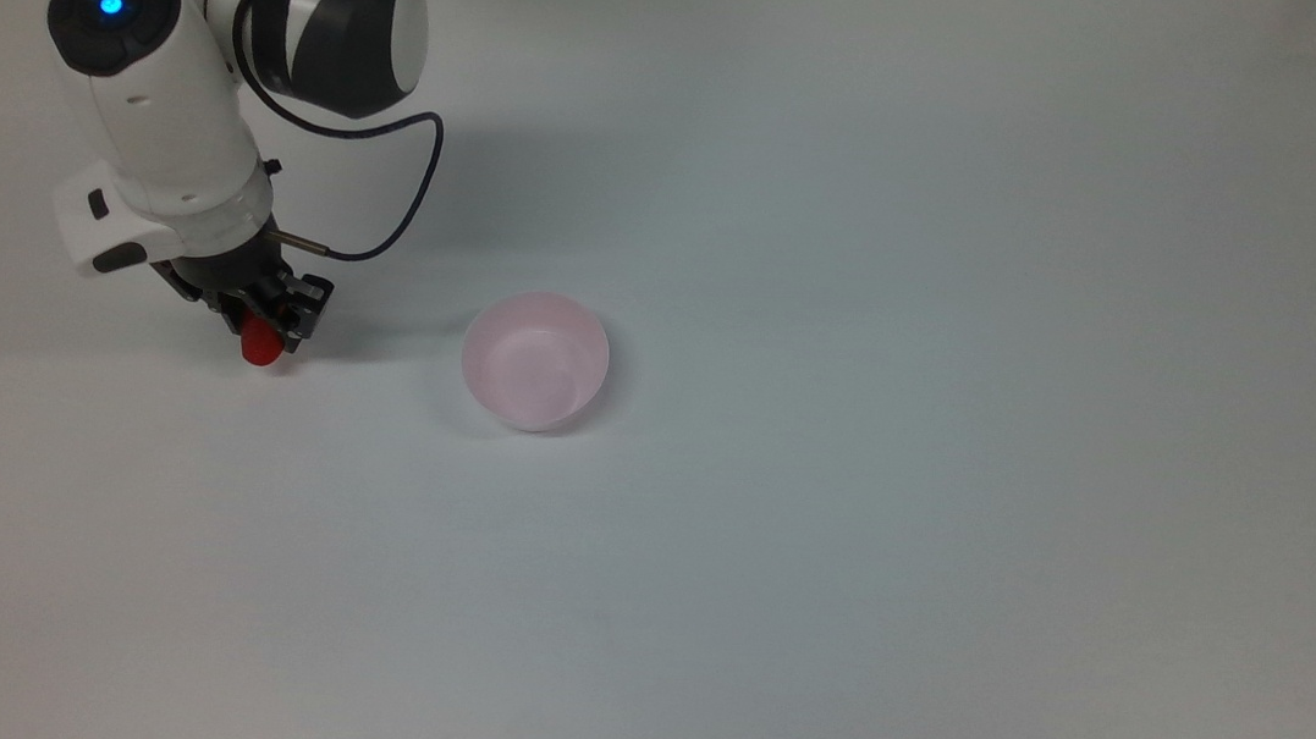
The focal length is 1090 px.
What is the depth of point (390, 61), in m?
0.641
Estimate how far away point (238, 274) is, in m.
0.738
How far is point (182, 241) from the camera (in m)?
0.683
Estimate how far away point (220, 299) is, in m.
0.816
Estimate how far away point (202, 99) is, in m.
0.595
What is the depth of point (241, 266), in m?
0.734
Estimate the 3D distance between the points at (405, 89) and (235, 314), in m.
0.291
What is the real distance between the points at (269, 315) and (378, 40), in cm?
26.6
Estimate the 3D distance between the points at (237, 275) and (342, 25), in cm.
20.5
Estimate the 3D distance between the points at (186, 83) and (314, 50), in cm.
7.8
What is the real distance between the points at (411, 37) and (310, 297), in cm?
22.8
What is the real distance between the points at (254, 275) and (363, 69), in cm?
19.1
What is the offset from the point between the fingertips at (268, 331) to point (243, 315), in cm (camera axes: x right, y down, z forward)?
-1.8, -1.3, -0.5
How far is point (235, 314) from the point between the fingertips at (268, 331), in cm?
3.1
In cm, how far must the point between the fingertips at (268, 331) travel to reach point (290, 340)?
3.2
